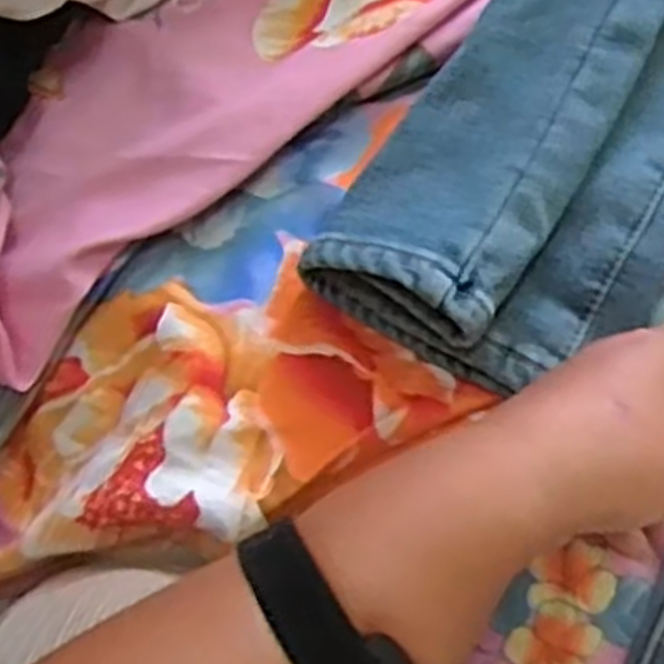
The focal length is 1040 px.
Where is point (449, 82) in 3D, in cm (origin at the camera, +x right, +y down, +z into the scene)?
(5.4, -11.5, 46.8)

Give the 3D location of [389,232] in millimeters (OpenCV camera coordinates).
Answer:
(24, -42, 433)

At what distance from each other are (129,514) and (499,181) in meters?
0.203

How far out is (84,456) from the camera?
474 mm

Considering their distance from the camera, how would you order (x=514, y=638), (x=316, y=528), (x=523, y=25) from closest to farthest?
(x=316, y=528)
(x=514, y=638)
(x=523, y=25)

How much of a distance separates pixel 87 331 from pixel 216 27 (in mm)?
165

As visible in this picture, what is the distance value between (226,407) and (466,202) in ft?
0.430

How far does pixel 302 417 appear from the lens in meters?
0.448

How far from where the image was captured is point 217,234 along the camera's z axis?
48.0 centimetres

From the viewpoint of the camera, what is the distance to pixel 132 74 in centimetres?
50.6

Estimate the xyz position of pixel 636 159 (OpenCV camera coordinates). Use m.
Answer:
(0.139, -0.078, 0.459)

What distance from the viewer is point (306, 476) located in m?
0.439

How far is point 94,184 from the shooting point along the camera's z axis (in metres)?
0.486

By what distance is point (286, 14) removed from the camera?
0.525 metres

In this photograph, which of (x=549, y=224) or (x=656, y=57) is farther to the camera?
(x=656, y=57)

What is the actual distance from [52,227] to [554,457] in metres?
0.256

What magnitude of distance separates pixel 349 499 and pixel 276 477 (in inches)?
3.50

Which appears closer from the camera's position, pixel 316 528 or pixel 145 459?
pixel 316 528

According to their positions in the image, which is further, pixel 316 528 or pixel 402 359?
pixel 402 359

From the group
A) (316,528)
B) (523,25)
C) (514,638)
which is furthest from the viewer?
(523,25)

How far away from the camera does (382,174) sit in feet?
1.516

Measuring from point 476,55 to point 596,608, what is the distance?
24.3 cm

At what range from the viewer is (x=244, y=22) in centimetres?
52.3
